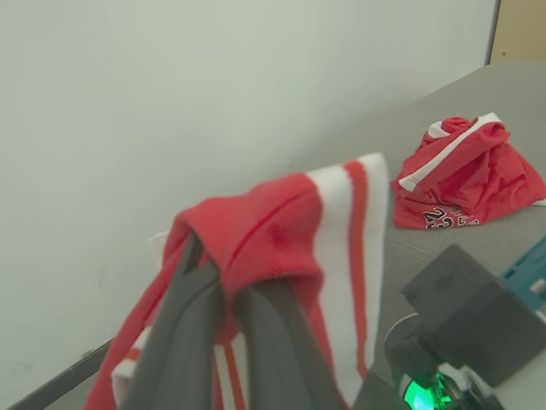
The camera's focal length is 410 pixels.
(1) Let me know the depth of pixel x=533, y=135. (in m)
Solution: 0.715 m.
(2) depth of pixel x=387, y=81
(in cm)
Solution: 121.9 cm.
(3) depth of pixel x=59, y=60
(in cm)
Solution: 52.5 cm.
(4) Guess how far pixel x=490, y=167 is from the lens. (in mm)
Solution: 510 mm.
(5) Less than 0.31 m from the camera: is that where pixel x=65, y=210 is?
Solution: No.
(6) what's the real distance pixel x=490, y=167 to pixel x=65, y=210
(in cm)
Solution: 59.9 cm.
